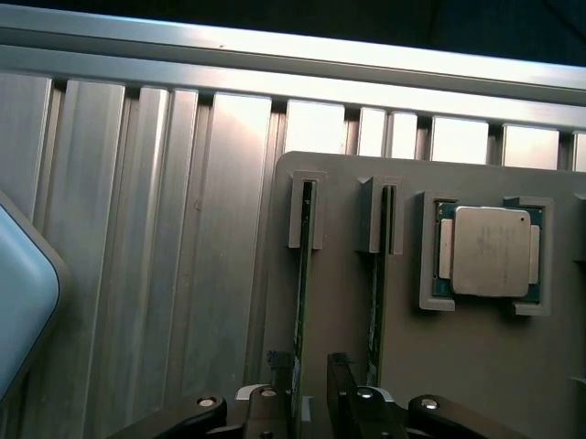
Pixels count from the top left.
Query: Where in the image can you see the ribbed aluminium table?
Result: (137,238)
